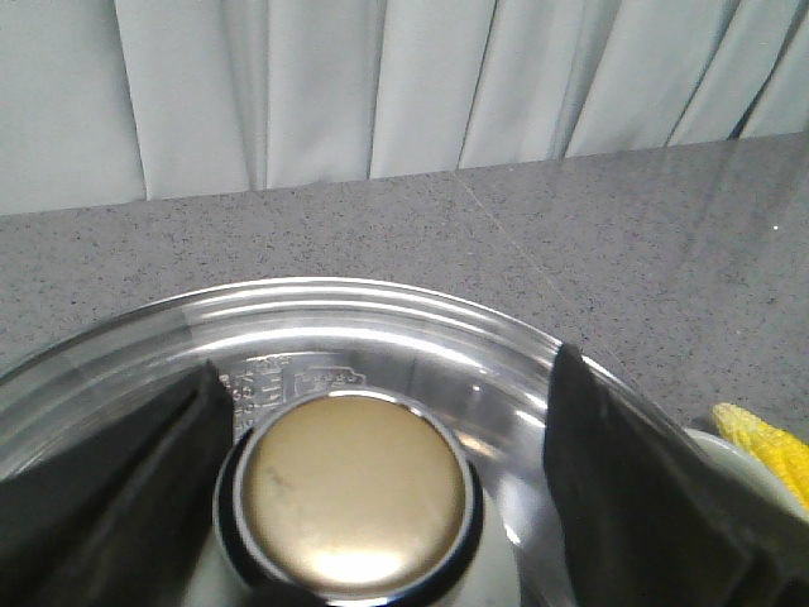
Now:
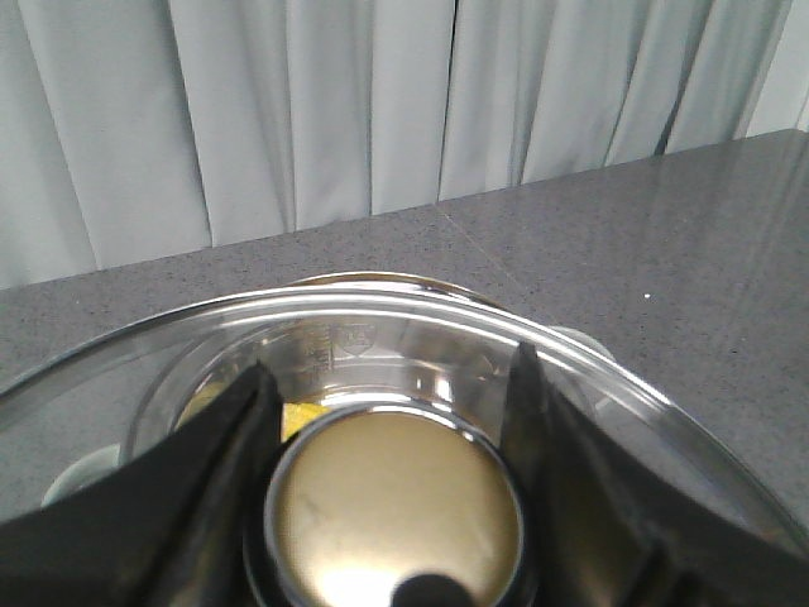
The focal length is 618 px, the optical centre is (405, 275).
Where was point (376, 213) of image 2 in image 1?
[375, 175]
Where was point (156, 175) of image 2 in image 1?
[62, 88]
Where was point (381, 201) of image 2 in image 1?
[383, 162]
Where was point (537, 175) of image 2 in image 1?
[587, 148]
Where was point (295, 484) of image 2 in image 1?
moved
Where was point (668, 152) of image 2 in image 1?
[745, 136]
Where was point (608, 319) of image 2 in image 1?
[688, 363]
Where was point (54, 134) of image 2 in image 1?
out of view
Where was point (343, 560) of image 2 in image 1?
moved
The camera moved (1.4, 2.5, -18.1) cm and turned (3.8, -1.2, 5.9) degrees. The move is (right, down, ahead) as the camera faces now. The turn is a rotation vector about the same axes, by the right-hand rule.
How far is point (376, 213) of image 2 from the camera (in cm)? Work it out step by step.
Match in image 1: (375, 175)
Lens distortion: small
With the camera's turn undone = (375, 175) rotated by (-3.8, 1.2, -5.9) degrees = (380, 220)
Disparity in y = 220 - 213 = 7 px, too small to triangulate
Depth by eye ≈ 75.8 cm
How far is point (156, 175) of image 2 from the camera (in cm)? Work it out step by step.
Match in image 1: (62, 88)
Lens distortion: small
With the camera's turn undone = (62, 88) rotated by (-3.8, 1.2, -5.9) degrees = (69, 168)
Disparity in x = 69 - 156 = -87 px
Pixels from centre = 69 - 405 = -336 px
Depth = (focal length · move right - pixels from centre · move ahead) / disparity = (618 · 1.4 - (-336) · (-18.1)) / (-87) = (865.2 - 6081.6) / (-87) = -5216.4 / (-87) = 60.0 cm
